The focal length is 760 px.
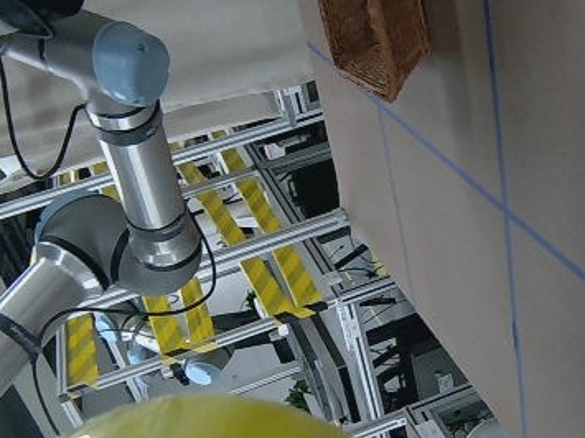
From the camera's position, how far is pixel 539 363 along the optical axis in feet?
2.772

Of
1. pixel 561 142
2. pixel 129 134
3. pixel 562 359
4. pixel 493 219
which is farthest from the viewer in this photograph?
pixel 129 134

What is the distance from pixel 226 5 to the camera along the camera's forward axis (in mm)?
1980

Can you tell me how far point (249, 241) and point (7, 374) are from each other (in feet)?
2.235

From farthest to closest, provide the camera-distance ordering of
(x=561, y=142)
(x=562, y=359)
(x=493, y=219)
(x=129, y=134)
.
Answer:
(x=129, y=134), (x=493, y=219), (x=562, y=359), (x=561, y=142)

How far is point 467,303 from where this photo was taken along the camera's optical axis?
1.042 m

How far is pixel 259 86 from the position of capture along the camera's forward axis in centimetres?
209.6

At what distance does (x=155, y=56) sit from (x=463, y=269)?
475mm

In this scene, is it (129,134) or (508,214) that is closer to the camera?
(508,214)

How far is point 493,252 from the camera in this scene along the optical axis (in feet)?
2.911

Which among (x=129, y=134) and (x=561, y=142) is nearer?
(x=561, y=142)

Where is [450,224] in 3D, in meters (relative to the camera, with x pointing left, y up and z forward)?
(-0.211, -0.007, 1.002)

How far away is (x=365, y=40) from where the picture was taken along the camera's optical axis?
1054mm

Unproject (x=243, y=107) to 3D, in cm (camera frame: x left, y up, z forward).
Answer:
(13.9, 31.8, 224.1)

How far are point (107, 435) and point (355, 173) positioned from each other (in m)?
1.343

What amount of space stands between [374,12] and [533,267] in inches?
12.86

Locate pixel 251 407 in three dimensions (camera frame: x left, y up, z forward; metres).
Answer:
(0.007, -0.033, 0.133)

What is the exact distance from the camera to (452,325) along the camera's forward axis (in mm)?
1144

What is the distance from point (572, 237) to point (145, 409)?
0.617m

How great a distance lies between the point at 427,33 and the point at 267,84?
4.103ft

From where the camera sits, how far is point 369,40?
104.9 cm

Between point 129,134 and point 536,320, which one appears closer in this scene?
point 536,320

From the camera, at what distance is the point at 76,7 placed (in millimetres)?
740
